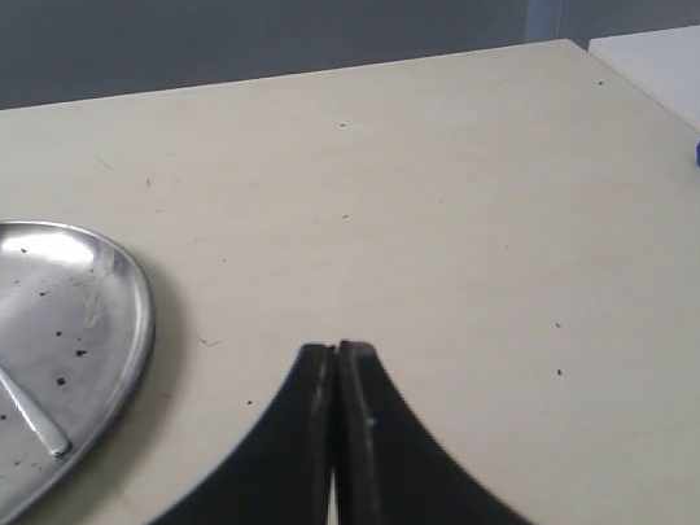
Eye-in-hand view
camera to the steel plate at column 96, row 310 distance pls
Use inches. 15.3
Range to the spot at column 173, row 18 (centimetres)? 86.9
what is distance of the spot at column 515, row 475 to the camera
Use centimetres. 29.6
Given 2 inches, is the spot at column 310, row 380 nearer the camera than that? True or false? false
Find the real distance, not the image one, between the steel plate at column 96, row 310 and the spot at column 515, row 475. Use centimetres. 25.4
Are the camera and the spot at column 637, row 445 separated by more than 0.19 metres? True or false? true
